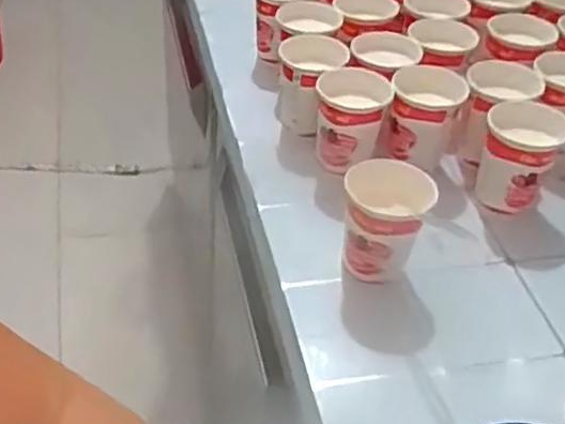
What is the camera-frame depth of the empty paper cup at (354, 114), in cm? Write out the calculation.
Edge pixels: (343, 67), (343, 174)
True span parallel to the image plane ~ 10.0 cm
Apparent span = 174 - 67 = 107 px
Focal length ~ 710 px
Distance = focal length * true span / apparent span = 710 * 10.0 / 107 = 66.4 cm
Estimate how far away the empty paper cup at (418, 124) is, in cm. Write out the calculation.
Edge pixels: (439, 66), (403, 161)
True span parallel to the image plane ~ 9.5 cm
Apparent span = sqrt((439 - 403)**2 + (161 - 66)**2) = 102 px
Distance = focal length * true span / apparent span = 710 * 9.5 / 102 = 66.1 cm
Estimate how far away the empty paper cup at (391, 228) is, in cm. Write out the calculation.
Edge pixels: (388, 158), (388, 281)
True span parallel to the image plane ~ 9.9 cm
Apparent span = 281 - 158 = 123 px
Distance = focal length * true span / apparent span = 710 * 9.9 / 123 = 57.1 cm
